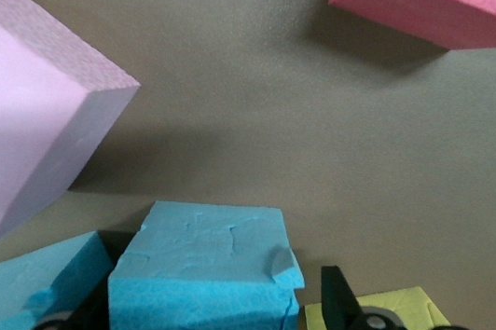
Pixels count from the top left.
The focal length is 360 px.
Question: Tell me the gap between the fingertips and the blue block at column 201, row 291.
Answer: Roughly 2.2 in

